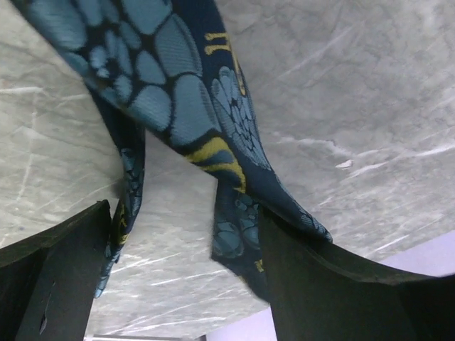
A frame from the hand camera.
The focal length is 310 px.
Is the fabric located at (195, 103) positioned less than 3.5 centimetres from the arm's fingertips? Yes or no? no
